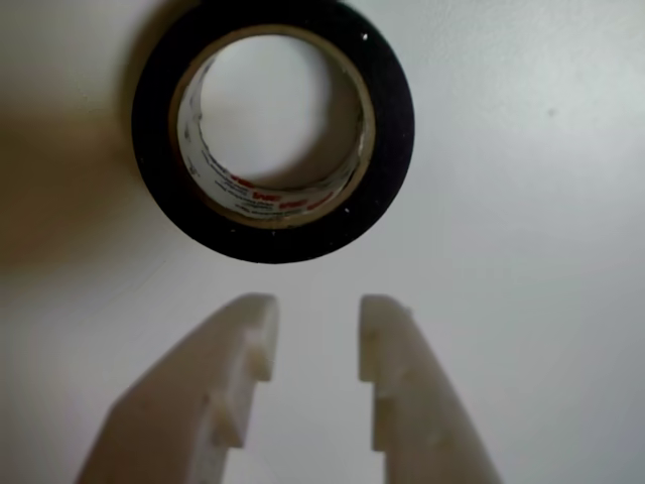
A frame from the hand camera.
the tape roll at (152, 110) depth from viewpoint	3.8 in.
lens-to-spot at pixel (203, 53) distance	3.7 in.
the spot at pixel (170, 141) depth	4.0 in.
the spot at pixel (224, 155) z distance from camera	4.6 in.
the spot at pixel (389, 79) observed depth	3.7 in.
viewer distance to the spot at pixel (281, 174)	4.8 in.
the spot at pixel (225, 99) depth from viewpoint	4.3 in.
